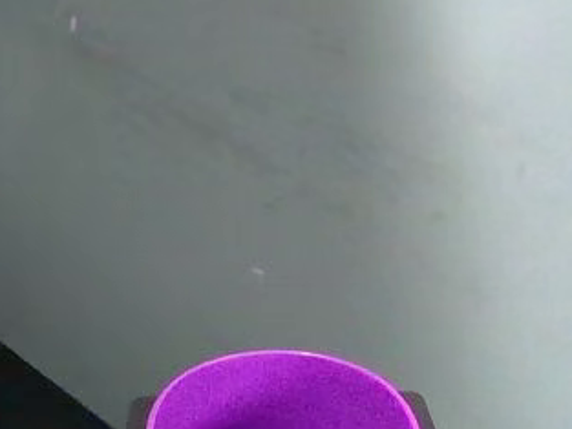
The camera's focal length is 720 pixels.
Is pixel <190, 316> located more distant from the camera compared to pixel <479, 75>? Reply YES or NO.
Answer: YES
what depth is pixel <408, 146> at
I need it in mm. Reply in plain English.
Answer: Maybe 703 mm.
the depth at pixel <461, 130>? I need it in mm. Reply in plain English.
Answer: It's roughly 686 mm from the lens.
